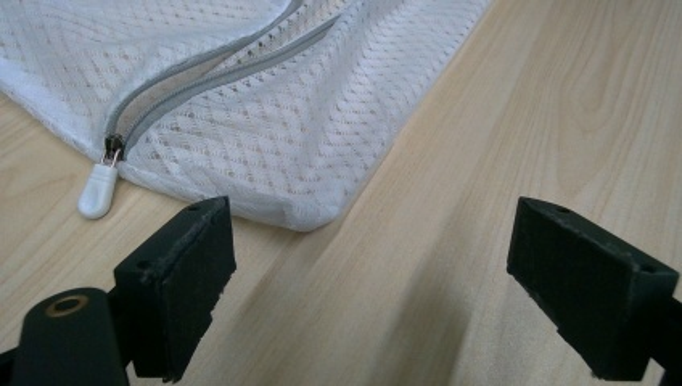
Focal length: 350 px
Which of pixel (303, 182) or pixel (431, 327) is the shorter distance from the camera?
pixel (431, 327)

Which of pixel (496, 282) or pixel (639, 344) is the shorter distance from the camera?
pixel (639, 344)

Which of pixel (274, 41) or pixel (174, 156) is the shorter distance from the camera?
pixel (174, 156)

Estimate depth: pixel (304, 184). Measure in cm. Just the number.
13.6

